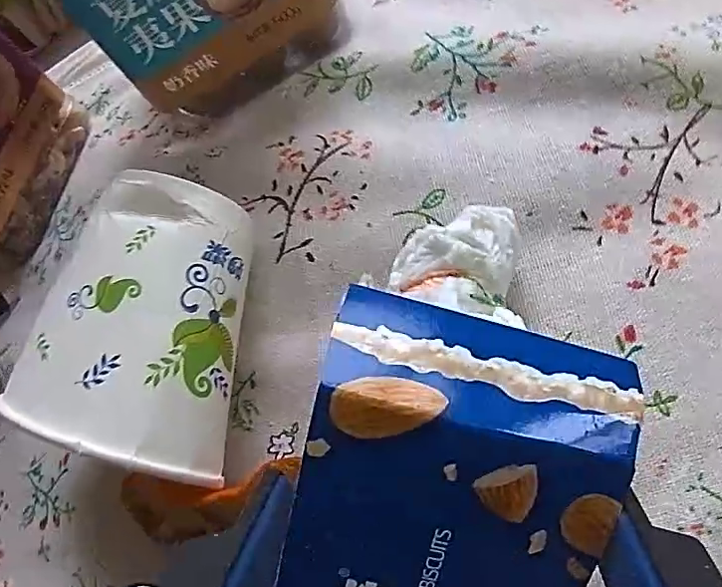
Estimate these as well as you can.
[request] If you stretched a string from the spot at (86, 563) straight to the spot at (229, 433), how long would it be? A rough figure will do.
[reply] That's roughly 8 centimetres.
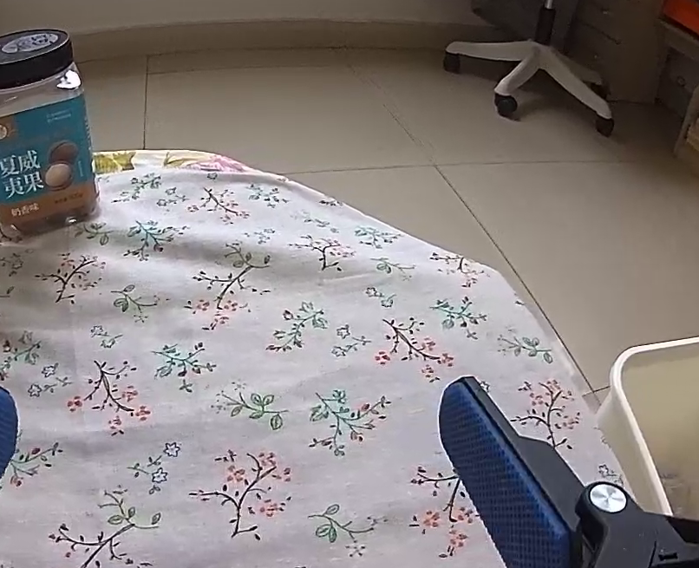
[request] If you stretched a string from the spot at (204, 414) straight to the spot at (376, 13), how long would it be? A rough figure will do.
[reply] That's roughly 161 centimetres.
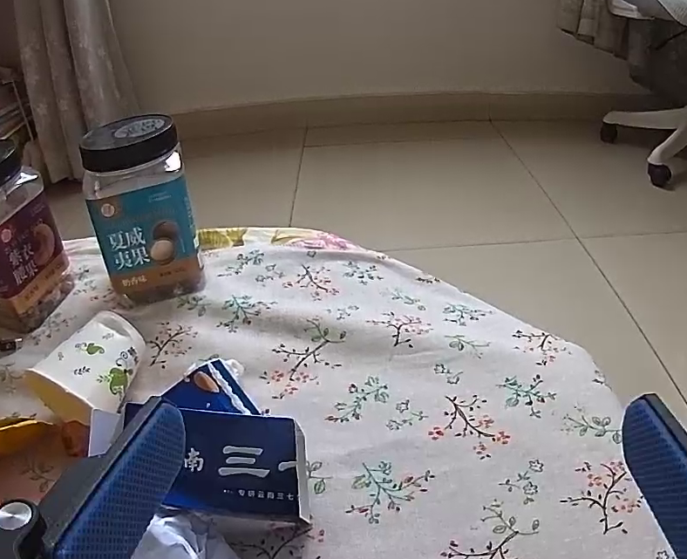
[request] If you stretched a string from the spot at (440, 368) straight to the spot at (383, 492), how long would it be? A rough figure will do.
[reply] That's roughly 12 centimetres.
